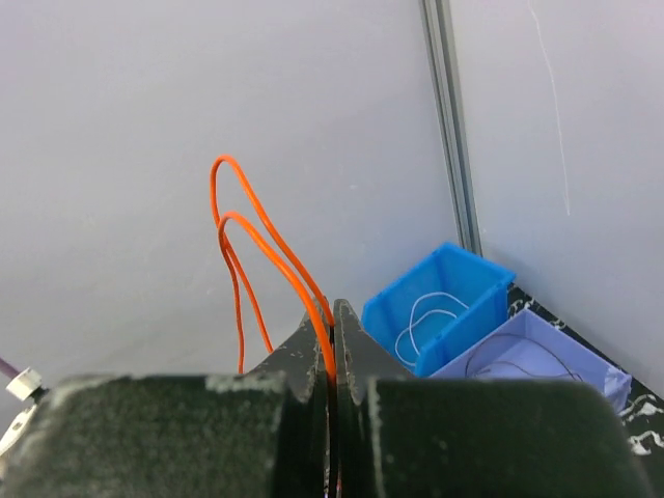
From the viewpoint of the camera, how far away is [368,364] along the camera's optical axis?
8.6 cm

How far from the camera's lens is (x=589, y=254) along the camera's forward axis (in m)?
0.544

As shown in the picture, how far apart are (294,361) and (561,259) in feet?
2.044

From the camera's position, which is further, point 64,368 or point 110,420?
point 64,368

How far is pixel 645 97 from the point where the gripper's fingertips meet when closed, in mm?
400

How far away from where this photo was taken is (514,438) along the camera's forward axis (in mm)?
31

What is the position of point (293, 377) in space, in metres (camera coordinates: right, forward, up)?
(-0.008, 0.079, -0.024)

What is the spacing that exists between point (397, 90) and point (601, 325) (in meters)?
0.467

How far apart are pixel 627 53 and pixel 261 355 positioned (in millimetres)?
716

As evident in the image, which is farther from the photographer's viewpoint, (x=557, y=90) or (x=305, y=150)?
(x=305, y=150)

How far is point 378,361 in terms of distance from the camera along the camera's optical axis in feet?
0.287

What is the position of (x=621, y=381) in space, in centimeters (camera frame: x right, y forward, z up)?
(36.3, 51.0, -16.2)

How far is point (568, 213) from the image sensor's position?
1.779 feet

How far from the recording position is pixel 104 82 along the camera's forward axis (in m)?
0.501

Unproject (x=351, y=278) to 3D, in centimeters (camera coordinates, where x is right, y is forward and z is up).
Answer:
(2.9, 78.9, -4.9)

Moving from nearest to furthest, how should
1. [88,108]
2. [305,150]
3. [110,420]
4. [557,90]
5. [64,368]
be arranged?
[110,420] → [557,90] → [88,108] → [305,150] → [64,368]

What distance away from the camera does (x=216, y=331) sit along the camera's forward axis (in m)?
0.742

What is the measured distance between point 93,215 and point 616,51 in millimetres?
652

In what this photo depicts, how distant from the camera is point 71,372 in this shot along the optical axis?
0.682m

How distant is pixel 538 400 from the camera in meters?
0.033

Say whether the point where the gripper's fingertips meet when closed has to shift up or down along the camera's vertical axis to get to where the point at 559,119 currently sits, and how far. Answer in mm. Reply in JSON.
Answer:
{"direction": "up", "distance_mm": 178}

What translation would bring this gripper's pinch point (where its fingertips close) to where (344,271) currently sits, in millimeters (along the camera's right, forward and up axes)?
(19, 626, -15)

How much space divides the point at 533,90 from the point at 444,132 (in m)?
0.203

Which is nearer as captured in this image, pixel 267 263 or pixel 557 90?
pixel 557 90

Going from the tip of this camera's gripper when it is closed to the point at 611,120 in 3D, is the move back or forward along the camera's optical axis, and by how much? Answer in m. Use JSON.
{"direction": "forward", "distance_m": 0.267}

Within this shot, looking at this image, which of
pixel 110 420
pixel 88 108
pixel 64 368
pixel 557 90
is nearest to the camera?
pixel 110 420

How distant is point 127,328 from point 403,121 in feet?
1.879
